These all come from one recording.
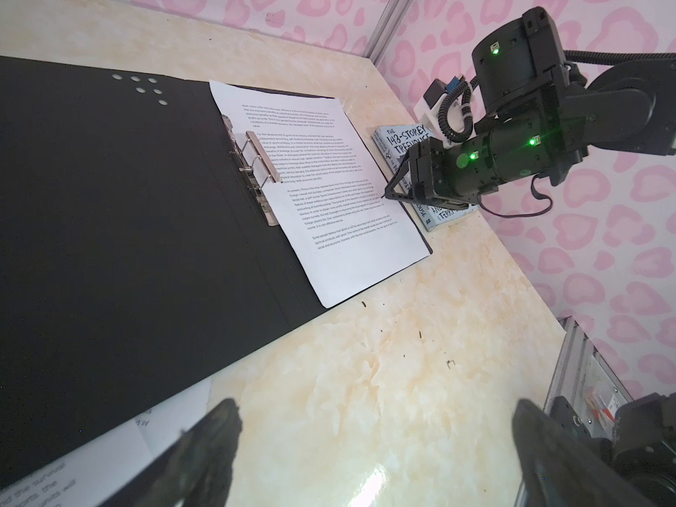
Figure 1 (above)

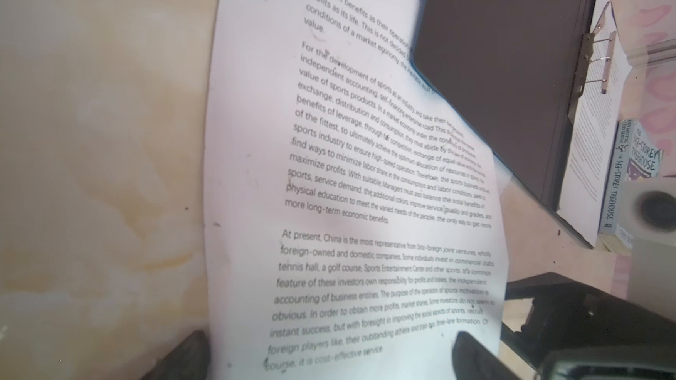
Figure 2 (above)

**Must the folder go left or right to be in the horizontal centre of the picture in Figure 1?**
Right.

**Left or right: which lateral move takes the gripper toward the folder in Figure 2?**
Right.

